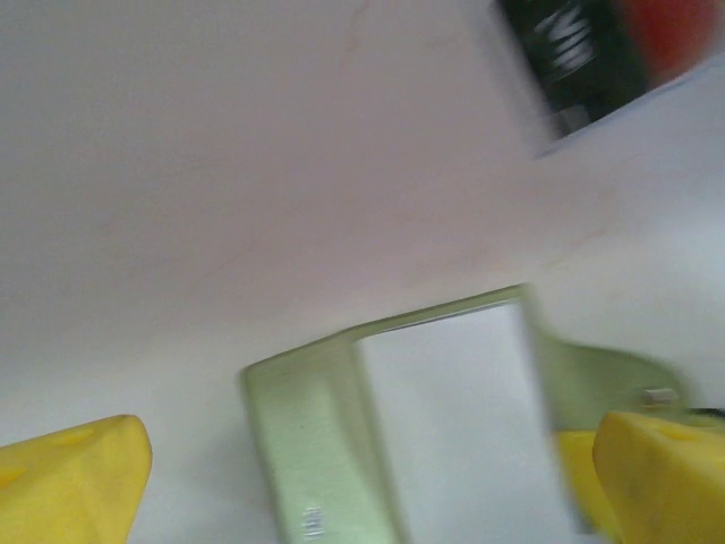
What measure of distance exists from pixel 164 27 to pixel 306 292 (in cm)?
13.8

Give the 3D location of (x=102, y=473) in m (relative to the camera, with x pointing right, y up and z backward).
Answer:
(-0.047, -0.037, -0.080)

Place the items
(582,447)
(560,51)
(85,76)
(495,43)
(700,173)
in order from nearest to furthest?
(582,447)
(85,76)
(560,51)
(495,43)
(700,173)

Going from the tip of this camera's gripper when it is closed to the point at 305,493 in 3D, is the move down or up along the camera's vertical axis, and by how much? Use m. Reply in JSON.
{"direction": "down", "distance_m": 0.061}

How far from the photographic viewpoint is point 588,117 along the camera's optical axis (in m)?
0.221

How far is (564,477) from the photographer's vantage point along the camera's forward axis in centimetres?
17.7

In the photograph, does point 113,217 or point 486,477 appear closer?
point 113,217

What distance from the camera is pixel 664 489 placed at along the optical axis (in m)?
0.073

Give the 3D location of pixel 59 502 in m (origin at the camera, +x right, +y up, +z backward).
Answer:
(-0.048, -0.036, -0.070)

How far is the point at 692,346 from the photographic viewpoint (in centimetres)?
24.9

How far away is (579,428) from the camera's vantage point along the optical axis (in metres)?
0.190

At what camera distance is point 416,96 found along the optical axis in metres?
0.228

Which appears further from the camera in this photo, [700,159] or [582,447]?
[700,159]

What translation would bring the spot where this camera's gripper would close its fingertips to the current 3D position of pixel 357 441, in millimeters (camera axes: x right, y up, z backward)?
(-4, -42, -106)

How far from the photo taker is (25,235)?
0.180 m

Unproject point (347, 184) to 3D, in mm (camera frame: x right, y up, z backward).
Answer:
(-8, 42, -214)

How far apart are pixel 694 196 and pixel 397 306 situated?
0.198m

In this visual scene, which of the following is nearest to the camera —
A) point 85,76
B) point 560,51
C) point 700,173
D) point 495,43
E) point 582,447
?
point 582,447

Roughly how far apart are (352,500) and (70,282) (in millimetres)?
151

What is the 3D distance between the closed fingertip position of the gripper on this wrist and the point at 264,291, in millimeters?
118

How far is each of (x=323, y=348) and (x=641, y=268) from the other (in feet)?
0.603

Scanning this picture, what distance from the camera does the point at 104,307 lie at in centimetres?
18.3

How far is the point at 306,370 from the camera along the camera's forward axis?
0.199 meters

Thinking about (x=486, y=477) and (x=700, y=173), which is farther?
(x=700, y=173)

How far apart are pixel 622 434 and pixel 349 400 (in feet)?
0.436

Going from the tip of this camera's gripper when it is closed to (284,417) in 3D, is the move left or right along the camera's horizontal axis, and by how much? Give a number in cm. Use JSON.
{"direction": "left", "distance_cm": 3.6}

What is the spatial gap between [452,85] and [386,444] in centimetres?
18.3
